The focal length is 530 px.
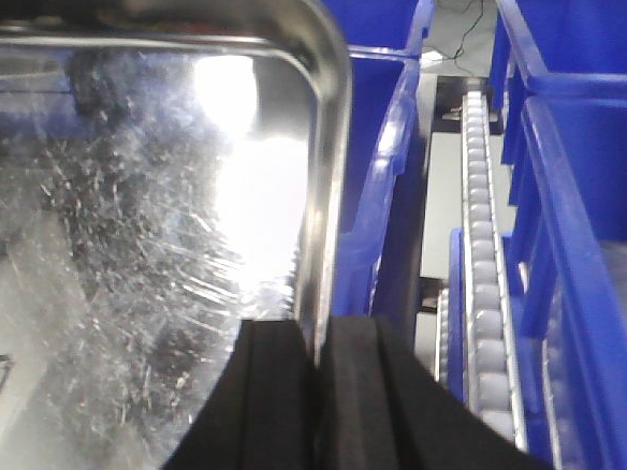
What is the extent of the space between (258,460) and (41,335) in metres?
0.158

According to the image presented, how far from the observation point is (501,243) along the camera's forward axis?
0.552 meters

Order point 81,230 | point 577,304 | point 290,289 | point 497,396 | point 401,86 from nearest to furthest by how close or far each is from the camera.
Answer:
point 290,289, point 81,230, point 577,304, point 497,396, point 401,86

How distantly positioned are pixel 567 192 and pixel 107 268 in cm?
27.0

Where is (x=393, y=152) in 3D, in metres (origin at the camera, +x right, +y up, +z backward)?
(0.060, 0.061, -0.391)

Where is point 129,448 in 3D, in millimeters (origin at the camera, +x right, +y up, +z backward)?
(-64, -74, -186)

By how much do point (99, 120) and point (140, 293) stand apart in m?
0.075

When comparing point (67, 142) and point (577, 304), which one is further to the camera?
point (577, 304)

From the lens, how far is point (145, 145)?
0.700ft

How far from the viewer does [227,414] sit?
0.086m

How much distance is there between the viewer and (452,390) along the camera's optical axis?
17.35 inches

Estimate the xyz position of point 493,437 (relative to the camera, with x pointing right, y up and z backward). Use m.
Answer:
(0.025, -0.028, -0.075)

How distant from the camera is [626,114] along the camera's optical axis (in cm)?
44.5

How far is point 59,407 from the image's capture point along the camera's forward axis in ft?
0.631

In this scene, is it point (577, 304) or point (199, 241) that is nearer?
point (199, 241)

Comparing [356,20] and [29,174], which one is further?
[356,20]

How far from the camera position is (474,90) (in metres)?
0.845

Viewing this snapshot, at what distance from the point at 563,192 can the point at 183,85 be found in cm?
24.1

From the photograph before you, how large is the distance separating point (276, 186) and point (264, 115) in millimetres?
28

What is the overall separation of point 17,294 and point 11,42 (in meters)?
0.105

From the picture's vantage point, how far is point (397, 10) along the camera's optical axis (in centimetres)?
83.5

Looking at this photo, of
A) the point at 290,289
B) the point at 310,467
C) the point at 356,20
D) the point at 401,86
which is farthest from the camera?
the point at 356,20

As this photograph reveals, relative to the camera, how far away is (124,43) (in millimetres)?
210
